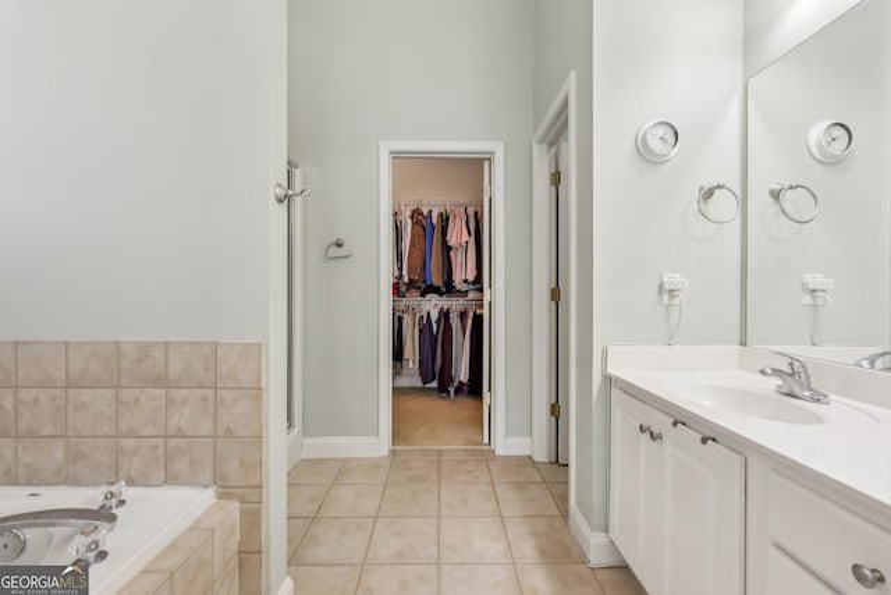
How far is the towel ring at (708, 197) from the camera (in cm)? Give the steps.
Edges: (696, 203), (740, 203)
True size ≈ 17.9 cm
Size in the image = 740 − 696 = 44 px
Focal length ≈ 400 px
Depth = focal length × true size / size in the image = 400 × 17.9 / 44 = 162.7 cm
